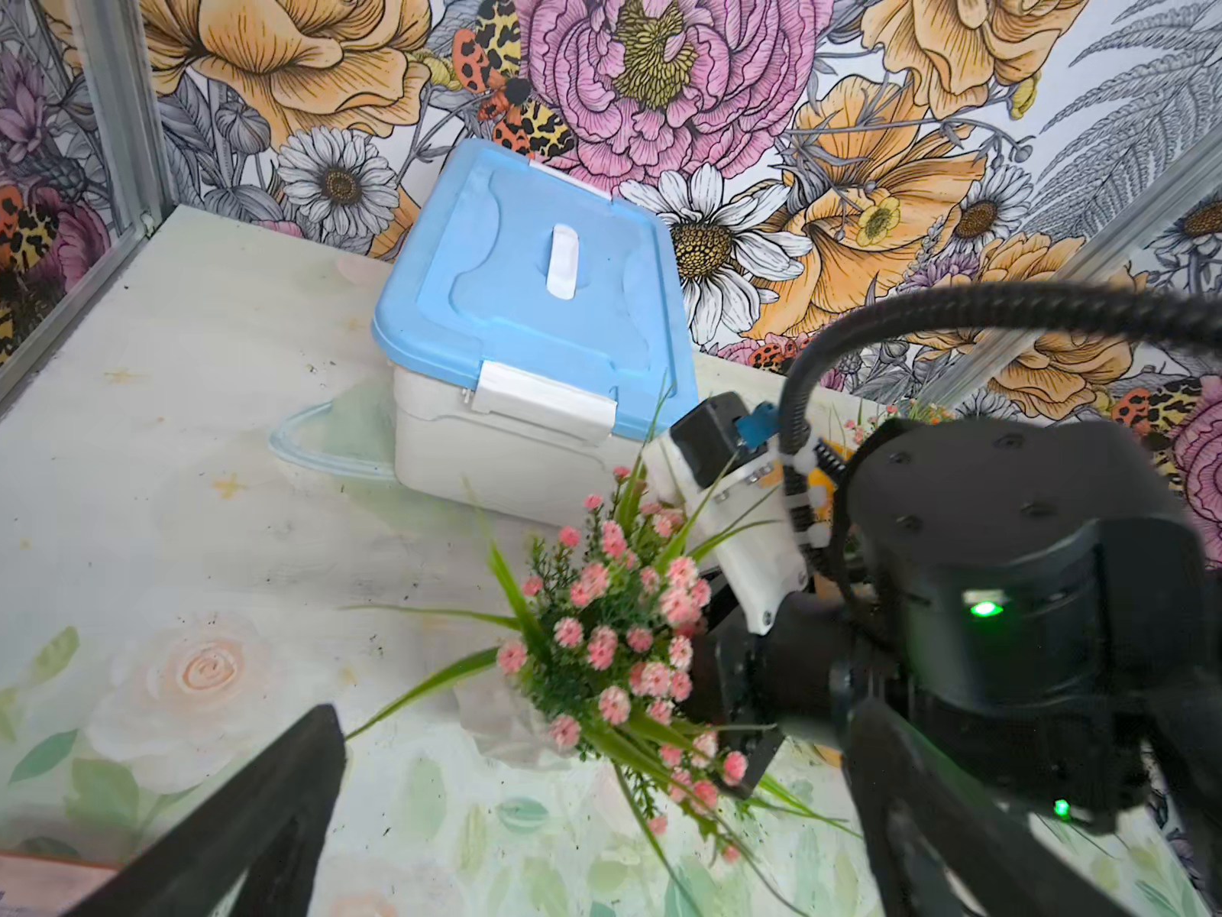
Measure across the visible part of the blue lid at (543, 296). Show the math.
Physical size: about 23.5 cm
Edges: (408, 237), (693, 363)
Size in pixels = sqrt((693 - 408)^2 + (363 - 237)^2) = 312 px
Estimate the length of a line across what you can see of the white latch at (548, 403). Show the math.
Physical size: about 9.2 cm
Edges: (477, 384), (614, 422)
Size in pixels = sqrt((614 - 477)^2 + (422 - 384)^2) = 142 px
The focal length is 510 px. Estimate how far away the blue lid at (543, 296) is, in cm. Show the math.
Depth = focal length * physical size / size in pixels = 510 * 23.5 / 312 = 38.4 cm
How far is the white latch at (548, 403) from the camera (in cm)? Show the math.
Depth = focal length * physical size / size in pixels = 510 * 9.2 / 142 = 33.0 cm
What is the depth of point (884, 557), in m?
0.14
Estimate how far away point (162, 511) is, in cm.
37.2
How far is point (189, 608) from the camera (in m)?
0.34
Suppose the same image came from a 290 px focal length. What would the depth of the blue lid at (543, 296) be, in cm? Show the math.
Depth = focal length * physical size / size in pixels = 290 * 23.5 / 312 = 21.8 cm
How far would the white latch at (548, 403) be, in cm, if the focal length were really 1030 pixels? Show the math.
Depth = focal length * physical size / size in pixels = 1030 * 9.2 / 142 = 66.7 cm
